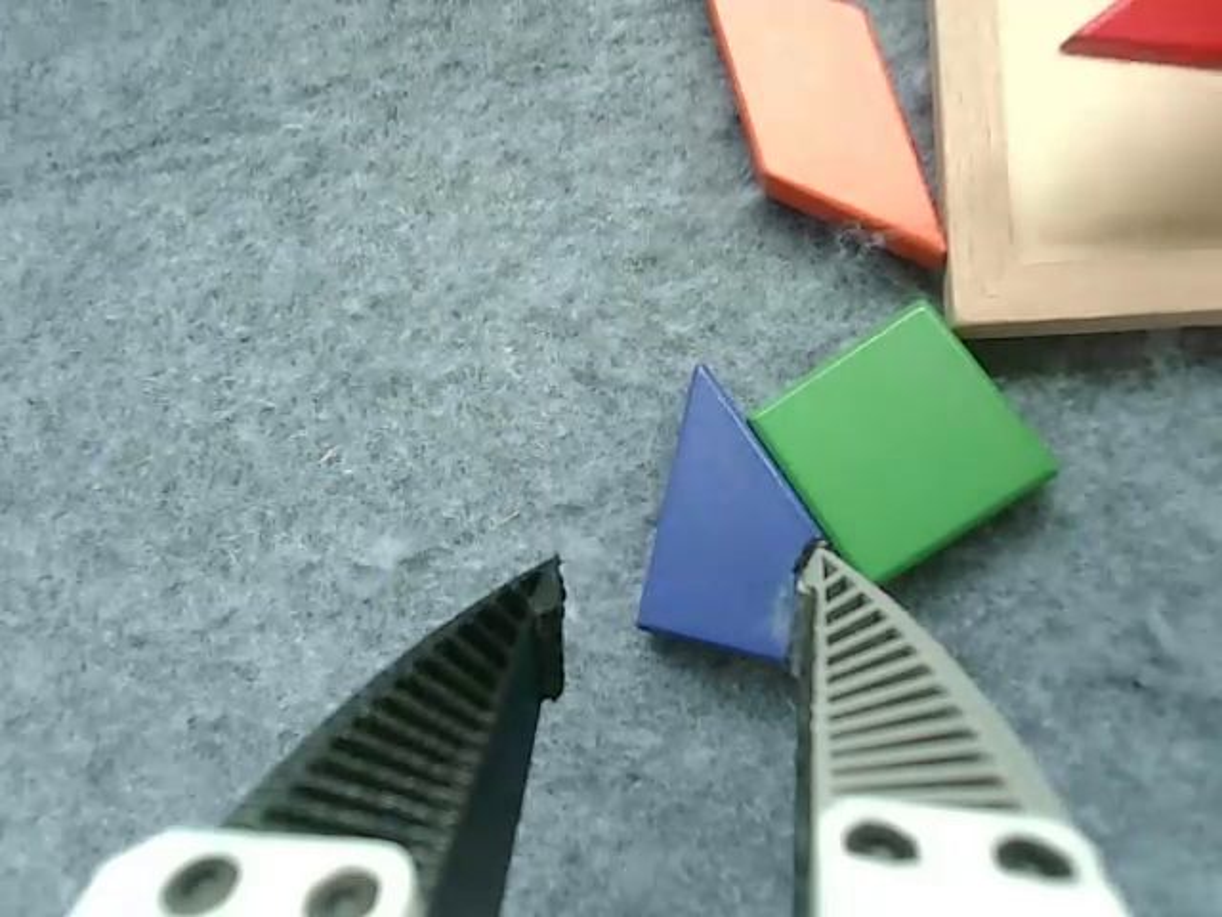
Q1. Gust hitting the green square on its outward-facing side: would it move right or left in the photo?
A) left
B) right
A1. A)

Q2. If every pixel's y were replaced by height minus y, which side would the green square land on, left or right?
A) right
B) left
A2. A)

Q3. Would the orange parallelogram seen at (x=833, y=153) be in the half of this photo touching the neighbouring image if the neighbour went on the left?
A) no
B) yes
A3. A)

